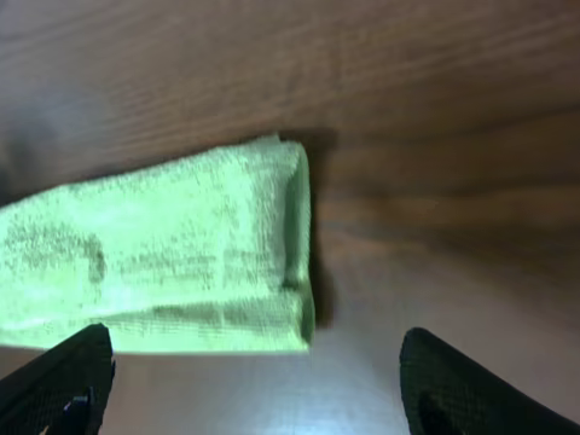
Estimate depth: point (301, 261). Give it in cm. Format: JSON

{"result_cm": 18.4}

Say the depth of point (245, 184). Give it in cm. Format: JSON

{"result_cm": 18.0}

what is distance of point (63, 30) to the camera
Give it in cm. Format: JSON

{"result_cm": 30.1}

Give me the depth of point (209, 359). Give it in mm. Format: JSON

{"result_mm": 207}

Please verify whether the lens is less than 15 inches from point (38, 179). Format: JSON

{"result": true}

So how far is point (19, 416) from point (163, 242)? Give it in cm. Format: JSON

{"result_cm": 14.5}

